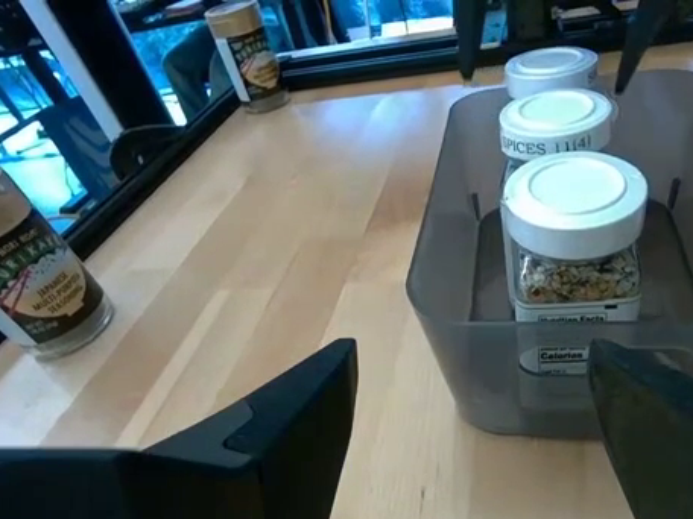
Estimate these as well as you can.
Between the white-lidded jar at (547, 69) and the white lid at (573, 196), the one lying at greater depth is the white-lidded jar.
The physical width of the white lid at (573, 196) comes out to 42 mm.
